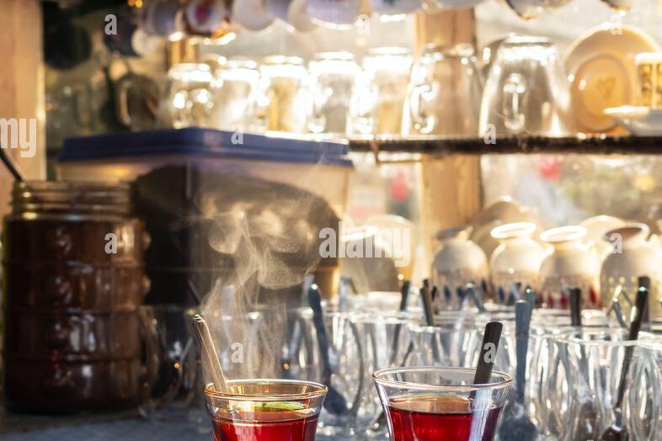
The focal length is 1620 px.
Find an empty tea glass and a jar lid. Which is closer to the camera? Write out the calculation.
Empty tea glass: at (600, 412), depth ≈ 86.9 cm
Jar lid: at (71, 199), depth ≈ 106.5 cm
Depths: 86.9 < 106.5
Closer: empty tea glass
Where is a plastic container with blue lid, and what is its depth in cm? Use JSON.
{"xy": [215, 193], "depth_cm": 110.3}
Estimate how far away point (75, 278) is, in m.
1.060
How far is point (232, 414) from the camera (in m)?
0.709
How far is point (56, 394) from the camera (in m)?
1.052
